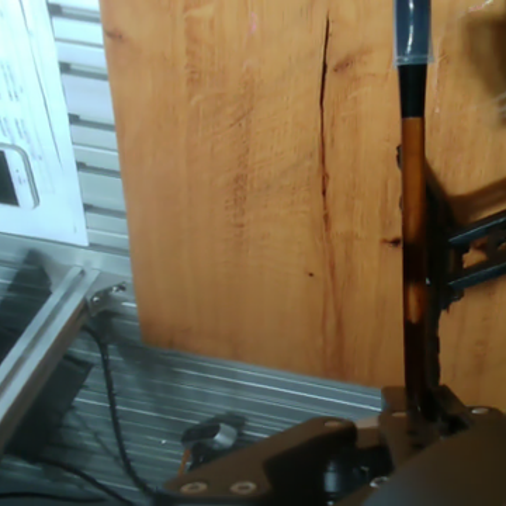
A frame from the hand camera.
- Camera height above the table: 0.445 meters
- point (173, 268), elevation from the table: 0.000 meters
